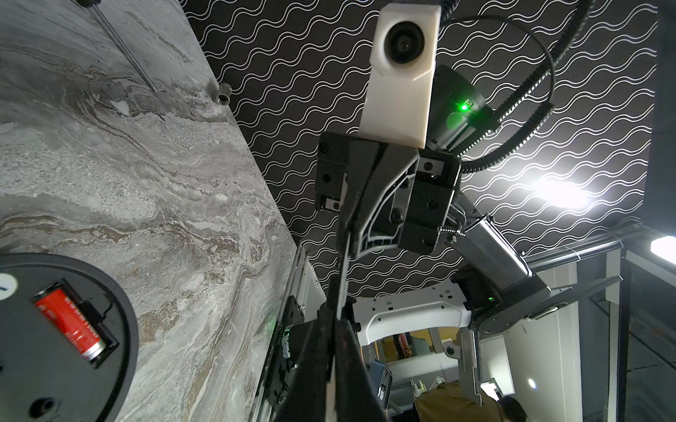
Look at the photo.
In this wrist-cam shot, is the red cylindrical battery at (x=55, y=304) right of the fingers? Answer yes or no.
no
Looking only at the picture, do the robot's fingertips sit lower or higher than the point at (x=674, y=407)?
In the picture, the robot's fingertips appear higher than the point at (x=674, y=407).
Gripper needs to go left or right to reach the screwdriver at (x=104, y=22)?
Left, I think.
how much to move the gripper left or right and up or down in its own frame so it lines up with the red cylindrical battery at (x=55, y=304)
Go 6.5 in left and 1.1 in down.
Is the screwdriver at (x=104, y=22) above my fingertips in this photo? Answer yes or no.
Yes.
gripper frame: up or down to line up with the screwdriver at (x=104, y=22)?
Go up.
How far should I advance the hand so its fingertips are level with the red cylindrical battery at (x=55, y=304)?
I'd say 1.5 in.
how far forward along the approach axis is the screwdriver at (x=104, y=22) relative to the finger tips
Around 11.6 in forward.
